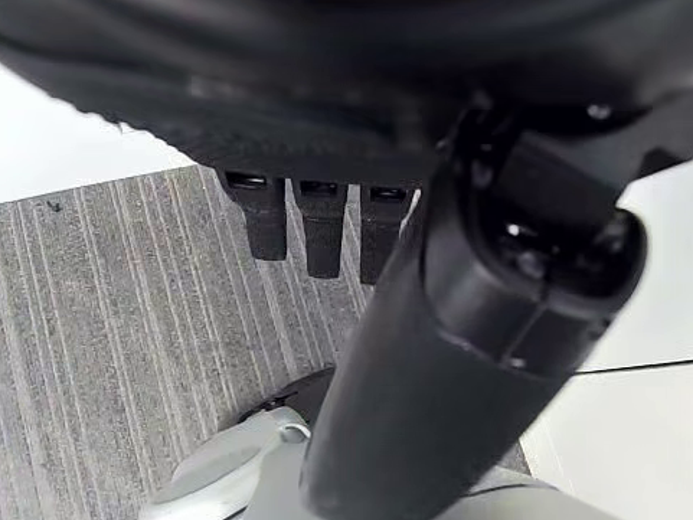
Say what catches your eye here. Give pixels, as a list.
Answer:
- striped floor (45, 342)

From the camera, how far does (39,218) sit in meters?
0.622

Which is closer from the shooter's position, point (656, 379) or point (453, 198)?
point (453, 198)

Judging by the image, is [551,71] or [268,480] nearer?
[551,71]

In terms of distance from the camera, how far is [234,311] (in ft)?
1.960

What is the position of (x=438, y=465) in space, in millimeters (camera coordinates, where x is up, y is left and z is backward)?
(-32, -14, -64)

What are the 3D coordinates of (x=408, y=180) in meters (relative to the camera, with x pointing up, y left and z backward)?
(0.013, -0.011, -0.075)

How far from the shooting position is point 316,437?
0.271 ft

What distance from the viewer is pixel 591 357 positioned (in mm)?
386

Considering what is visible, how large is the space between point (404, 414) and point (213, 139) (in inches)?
1.91

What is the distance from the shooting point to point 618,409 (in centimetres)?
36.5

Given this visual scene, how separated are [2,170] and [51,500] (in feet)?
1.311

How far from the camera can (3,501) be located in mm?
545

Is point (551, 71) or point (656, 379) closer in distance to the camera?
point (551, 71)

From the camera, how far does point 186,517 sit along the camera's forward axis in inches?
9.49

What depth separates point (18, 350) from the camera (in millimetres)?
583

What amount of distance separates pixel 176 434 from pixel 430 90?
604 mm

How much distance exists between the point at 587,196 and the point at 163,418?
2.002 ft
